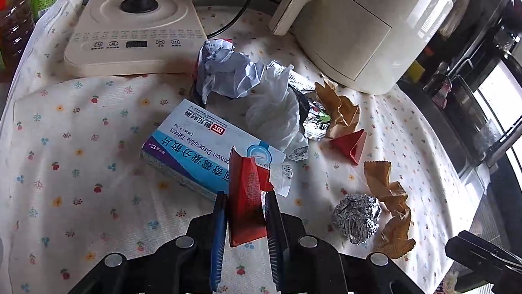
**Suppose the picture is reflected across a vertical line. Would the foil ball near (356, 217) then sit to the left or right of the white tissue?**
left

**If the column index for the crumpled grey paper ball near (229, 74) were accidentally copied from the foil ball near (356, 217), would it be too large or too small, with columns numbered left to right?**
too large

